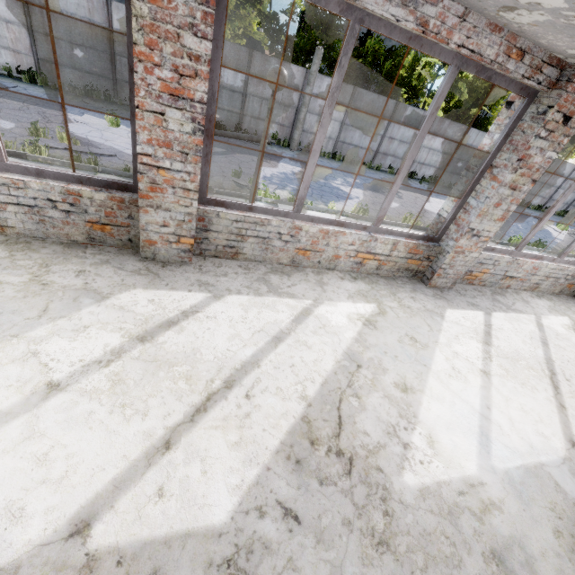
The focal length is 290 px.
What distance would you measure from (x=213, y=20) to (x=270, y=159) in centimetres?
1185

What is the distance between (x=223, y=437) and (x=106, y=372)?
1090 millimetres

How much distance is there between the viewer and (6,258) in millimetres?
2977

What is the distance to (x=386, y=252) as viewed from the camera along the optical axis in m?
4.59

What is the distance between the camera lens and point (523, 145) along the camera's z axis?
371cm

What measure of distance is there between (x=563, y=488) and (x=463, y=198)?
11.9 ft

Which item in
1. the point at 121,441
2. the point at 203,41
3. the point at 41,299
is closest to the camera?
the point at 121,441

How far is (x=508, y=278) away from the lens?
5707mm

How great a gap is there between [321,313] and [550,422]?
9.33ft

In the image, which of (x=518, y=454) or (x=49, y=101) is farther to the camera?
(x=49, y=101)

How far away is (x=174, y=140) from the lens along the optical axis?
9.21 feet

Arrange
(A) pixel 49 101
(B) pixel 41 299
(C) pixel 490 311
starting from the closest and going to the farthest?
(B) pixel 41 299, (C) pixel 490 311, (A) pixel 49 101

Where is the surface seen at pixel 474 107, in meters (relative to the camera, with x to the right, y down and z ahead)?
(14.86, -14.29, 22.81)

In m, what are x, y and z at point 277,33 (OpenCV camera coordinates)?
(-0.65, -16.00, 18.12)

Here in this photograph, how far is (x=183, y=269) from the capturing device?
11.8ft

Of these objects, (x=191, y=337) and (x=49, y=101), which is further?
(x=49, y=101)

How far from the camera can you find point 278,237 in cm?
399

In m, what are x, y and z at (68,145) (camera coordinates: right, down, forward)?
(-6.52, -4.24, 8.56)

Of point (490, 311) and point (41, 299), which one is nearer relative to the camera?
point (41, 299)

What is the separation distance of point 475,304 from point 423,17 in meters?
4.17

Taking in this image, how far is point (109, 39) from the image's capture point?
41.9 feet

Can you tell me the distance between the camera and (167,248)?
3521mm

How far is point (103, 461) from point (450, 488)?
8.62ft
